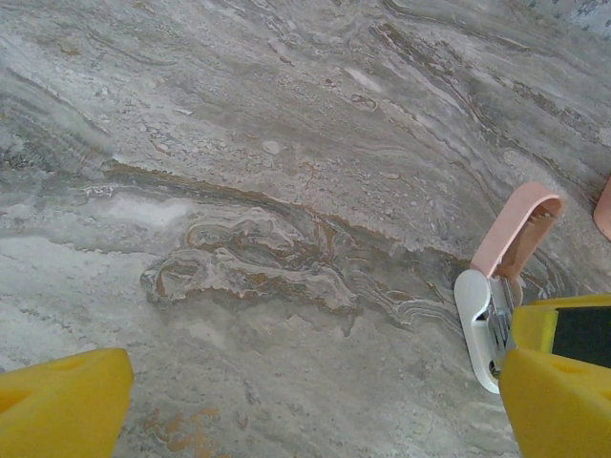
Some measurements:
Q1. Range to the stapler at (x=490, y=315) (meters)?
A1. 0.206 meters

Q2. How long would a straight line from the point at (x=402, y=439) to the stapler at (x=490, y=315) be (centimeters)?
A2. 8.2 centimeters

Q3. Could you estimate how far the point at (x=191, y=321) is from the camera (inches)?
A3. 6.4 inches

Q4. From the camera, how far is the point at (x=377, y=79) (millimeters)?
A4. 299 millimeters

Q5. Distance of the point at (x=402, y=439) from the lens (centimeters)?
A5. 17.3 centimeters

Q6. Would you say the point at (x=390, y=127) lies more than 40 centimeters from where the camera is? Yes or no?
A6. No

